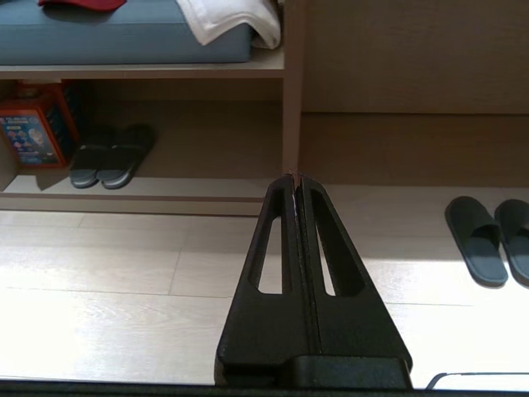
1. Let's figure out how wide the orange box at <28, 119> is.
15.8 centimetres
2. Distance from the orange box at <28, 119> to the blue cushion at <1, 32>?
29.3 centimetres
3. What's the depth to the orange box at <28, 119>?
94.9 centimetres
